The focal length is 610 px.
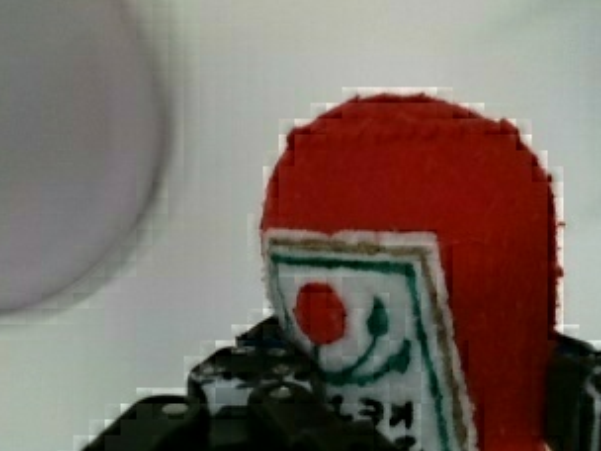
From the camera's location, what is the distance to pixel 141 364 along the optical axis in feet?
1.11

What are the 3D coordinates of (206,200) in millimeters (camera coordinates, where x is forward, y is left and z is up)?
(354, 55, 14)

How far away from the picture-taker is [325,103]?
371mm

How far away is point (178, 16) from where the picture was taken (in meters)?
0.37

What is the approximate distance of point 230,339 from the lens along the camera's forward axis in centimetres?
34.3

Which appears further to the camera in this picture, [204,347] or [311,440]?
[204,347]

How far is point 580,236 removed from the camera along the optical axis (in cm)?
37.3

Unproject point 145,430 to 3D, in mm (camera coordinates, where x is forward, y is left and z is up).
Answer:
(95, 24, -32)

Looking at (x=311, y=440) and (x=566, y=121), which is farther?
(x=566, y=121)

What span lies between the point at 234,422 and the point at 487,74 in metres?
0.33

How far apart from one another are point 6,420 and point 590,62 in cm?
40.7

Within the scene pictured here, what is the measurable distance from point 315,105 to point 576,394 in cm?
26.5

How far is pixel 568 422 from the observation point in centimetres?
14.0

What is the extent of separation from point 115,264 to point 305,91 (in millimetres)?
152

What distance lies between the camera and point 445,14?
1.285 feet

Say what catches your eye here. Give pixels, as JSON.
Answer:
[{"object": "ketchup", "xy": [416, 279]}]

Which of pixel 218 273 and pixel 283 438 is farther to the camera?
pixel 218 273

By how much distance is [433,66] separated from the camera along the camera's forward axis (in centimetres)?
38.4
